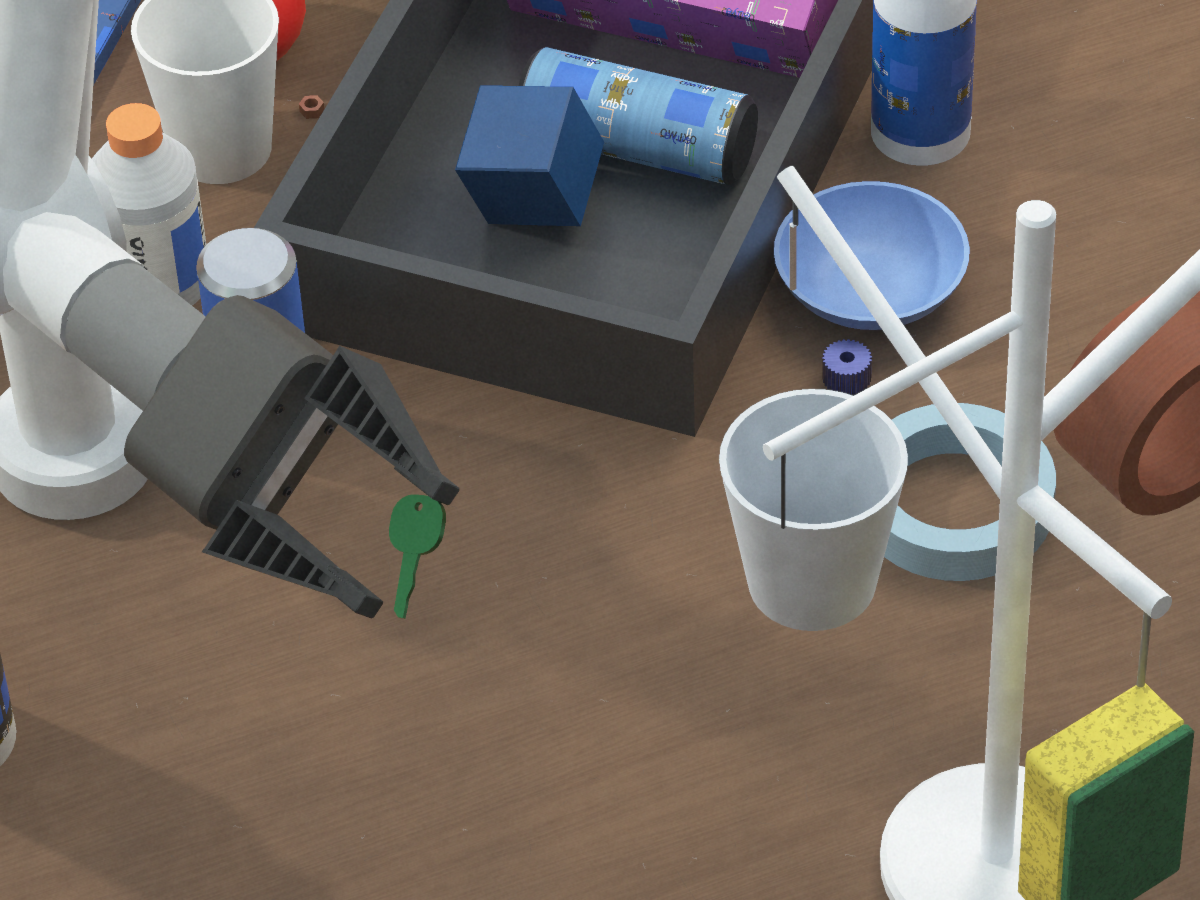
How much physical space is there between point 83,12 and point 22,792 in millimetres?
461

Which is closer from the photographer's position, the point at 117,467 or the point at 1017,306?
the point at 1017,306

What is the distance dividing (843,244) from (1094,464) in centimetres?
16.1

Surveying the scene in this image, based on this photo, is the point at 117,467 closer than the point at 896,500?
No

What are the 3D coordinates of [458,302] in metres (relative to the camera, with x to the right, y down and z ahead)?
(-0.078, -0.081, 2.368)

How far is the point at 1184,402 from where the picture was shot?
208.3 cm

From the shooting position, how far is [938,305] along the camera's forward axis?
7.882 feet

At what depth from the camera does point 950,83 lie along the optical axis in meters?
2.470

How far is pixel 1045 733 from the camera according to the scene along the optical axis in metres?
2.233

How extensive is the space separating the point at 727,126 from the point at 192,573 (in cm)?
41.1

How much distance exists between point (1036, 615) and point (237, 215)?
54.1cm

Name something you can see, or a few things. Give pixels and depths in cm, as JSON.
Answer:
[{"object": "nut", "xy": [311, 103], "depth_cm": 256.1}]

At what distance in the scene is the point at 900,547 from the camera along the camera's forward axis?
2.299 meters

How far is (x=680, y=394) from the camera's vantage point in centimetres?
235.6

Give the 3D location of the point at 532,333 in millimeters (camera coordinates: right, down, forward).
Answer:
(-37, -64, 2364)

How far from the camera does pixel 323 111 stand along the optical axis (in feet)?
8.043

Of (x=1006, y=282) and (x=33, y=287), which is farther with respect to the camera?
(x=1006, y=282)

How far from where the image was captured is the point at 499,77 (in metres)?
2.570
